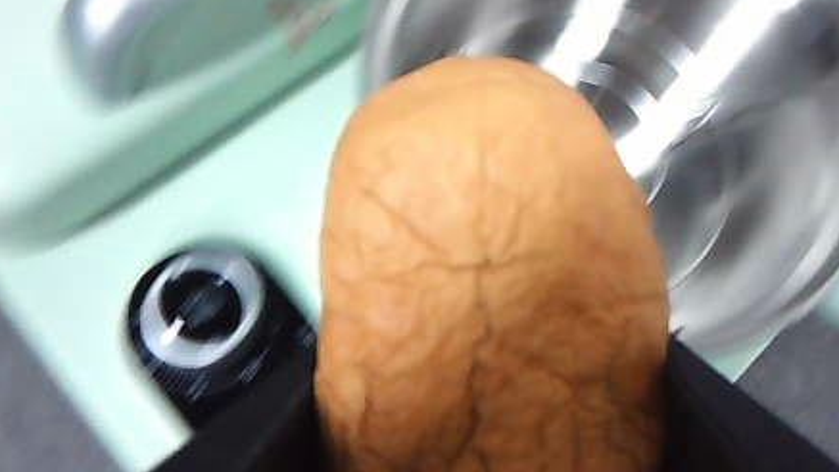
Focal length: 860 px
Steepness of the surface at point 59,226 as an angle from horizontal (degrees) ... 81
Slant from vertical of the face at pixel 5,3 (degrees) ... 88
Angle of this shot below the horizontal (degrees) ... 72
